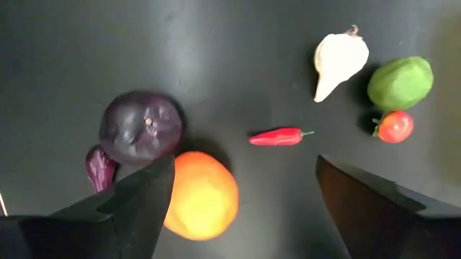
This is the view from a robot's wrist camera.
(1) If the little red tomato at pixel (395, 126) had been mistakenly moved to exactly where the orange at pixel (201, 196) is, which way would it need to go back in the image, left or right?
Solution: Right
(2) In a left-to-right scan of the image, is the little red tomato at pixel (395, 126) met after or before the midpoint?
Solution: After
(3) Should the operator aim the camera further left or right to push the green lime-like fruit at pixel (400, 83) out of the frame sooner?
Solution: Left
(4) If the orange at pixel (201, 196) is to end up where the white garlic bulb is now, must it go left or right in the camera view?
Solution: Right
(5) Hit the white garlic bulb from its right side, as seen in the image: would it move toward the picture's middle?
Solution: Yes
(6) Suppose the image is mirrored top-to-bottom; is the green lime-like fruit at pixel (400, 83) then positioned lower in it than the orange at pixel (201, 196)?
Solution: Yes
